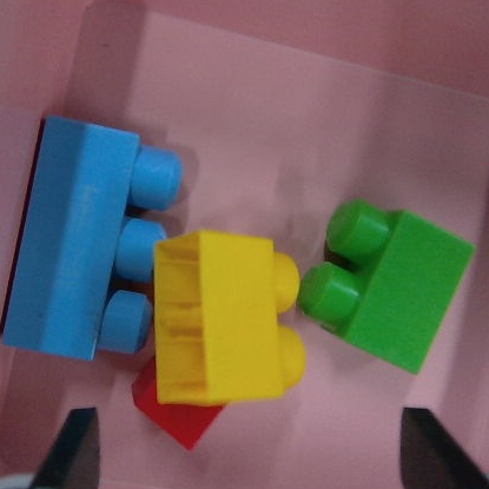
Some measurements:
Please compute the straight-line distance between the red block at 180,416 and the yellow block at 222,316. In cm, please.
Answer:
roughly 7.6 centimetres
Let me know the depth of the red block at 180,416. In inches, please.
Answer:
roughly 9.2 inches
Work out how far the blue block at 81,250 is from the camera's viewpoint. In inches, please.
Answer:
roughly 8.8 inches
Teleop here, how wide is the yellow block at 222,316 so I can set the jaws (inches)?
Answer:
roughly 1.7 inches
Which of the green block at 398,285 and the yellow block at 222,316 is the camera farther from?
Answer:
the green block
